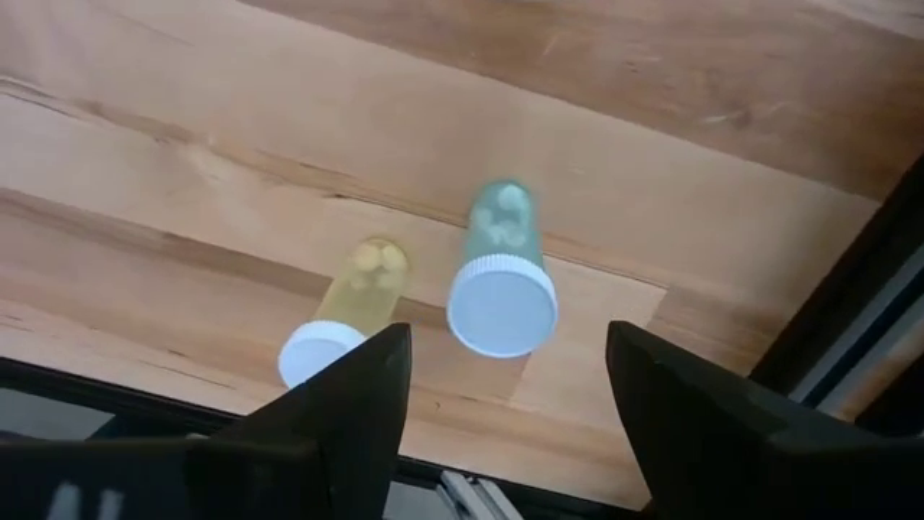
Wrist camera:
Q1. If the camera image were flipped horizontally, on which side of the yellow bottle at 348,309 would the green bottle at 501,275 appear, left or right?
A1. left

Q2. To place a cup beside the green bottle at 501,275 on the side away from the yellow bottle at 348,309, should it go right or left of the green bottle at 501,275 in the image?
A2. right

